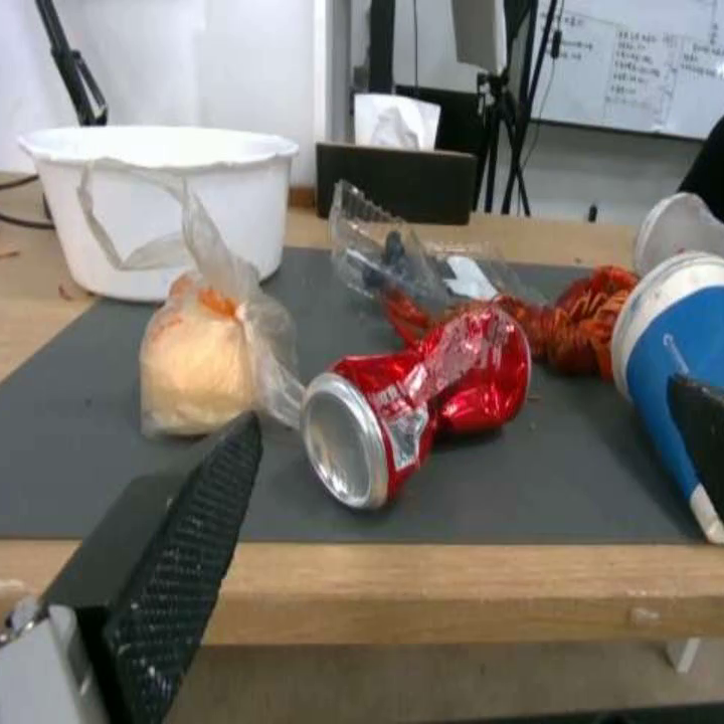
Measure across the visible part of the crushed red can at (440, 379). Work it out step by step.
Real span: about 13.3 cm
Edges: (312, 465), (519, 327)
Apparent span = sqrt((519 - 312)^2 + (465 - 327)^2) = 249 px
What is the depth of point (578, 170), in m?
2.78
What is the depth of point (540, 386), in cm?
36.2
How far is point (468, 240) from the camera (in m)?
0.68
